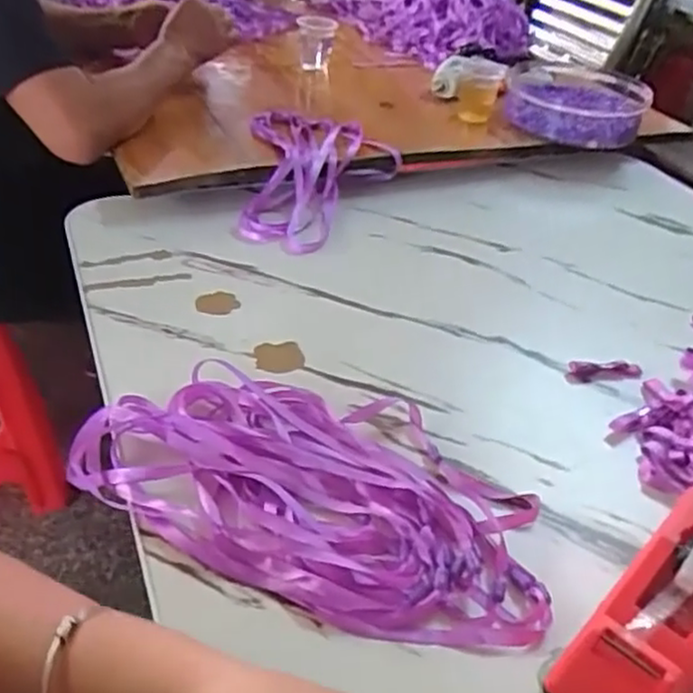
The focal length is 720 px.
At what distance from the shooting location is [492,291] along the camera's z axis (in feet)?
2.520

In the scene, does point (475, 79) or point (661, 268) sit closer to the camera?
point (661, 268)

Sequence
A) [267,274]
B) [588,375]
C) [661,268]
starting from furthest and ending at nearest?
[661,268], [267,274], [588,375]

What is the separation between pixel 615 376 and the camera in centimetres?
64.2

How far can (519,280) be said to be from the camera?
78.1 cm

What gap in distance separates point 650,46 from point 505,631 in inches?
91.10

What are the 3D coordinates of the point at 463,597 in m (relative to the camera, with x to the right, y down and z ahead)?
(0.071, 0.153, 0.433)

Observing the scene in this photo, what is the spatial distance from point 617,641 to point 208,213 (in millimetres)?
652

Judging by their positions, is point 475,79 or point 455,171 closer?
point 455,171

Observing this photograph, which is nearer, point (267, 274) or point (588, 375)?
point (588, 375)

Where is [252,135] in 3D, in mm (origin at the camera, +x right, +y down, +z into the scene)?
(-124, -275, 958)

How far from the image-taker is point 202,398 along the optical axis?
0.559 metres

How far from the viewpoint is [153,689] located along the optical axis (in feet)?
0.716

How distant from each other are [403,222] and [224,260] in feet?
0.768

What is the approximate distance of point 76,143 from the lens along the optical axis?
891mm

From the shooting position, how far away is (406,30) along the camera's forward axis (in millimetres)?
1443

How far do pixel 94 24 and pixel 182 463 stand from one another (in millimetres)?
996

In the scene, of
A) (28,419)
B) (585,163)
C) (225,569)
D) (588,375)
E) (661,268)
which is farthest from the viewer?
(28,419)

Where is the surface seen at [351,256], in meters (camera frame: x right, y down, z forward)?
(0.006, -0.101, 0.813)

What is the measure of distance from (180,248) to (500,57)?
0.786 meters

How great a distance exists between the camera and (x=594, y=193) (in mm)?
986

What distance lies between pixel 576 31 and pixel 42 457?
7.089ft

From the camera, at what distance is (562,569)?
0.471 meters
